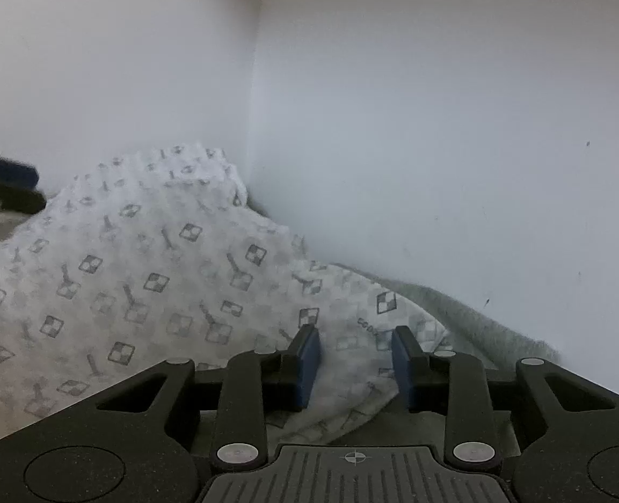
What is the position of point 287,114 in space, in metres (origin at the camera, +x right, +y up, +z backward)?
(-0.020, 0.114, -0.324)

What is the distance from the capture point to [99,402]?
0.239 ft

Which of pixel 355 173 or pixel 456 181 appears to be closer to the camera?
pixel 456 181

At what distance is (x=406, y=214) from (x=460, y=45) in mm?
96

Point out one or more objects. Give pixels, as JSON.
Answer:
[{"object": "grey garment", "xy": [477, 316]}]

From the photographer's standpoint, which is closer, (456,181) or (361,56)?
(456,181)

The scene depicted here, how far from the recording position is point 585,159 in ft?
0.40

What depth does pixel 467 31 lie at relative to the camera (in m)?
0.16

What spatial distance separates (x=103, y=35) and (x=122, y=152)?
0.10 meters

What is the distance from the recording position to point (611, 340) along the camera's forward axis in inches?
4.49

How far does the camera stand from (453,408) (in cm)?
7.0

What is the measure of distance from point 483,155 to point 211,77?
0.882 ft

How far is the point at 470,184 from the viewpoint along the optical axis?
0.574ft

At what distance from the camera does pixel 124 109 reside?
307 millimetres

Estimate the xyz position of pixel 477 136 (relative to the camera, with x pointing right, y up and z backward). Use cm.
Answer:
(7.6, 5.3, -16.8)

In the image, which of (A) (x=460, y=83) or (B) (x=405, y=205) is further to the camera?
(B) (x=405, y=205)

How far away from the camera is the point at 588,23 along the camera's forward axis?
10.8 centimetres

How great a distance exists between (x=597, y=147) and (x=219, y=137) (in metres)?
0.32
